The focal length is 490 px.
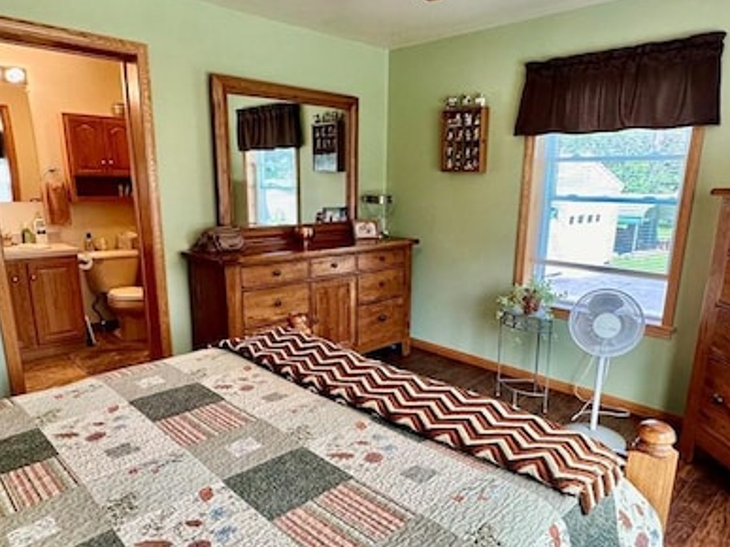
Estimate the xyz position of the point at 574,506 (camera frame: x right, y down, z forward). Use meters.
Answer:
(0.47, 0.53, 1.06)

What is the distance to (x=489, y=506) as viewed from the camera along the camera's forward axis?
41.1 inches

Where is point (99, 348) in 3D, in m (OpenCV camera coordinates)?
(-2.16, 0.63, 4.05)

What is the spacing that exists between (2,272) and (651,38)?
11.7 feet

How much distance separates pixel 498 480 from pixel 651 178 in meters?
2.35

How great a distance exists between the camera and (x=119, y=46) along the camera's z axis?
275 centimetres

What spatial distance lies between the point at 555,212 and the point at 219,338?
7.48 feet

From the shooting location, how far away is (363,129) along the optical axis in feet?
13.0

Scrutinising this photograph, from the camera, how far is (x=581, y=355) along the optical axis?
3114 millimetres

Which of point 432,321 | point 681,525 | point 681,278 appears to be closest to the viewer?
point 681,525

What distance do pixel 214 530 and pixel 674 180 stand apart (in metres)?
2.85

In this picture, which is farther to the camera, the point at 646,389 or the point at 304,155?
the point at 304,155

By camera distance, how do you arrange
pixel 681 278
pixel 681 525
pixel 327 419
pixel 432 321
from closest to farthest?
1. pixel 327 419
2. pixel 681 525
3. pixel 681 278
4. pixel 432 321

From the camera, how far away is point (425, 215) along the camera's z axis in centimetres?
392

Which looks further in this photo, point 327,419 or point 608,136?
point 608,136

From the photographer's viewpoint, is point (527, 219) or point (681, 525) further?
point (527, 219)

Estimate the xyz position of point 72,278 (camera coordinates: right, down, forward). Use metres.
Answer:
(-2.30, 0.06, 3.97)

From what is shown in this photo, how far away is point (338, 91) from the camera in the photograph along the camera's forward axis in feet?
12.3

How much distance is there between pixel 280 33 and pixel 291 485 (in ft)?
10.1

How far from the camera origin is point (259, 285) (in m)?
3.03

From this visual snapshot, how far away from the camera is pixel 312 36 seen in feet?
11.7

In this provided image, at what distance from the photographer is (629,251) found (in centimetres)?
293

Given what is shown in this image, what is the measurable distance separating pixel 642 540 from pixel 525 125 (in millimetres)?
2601
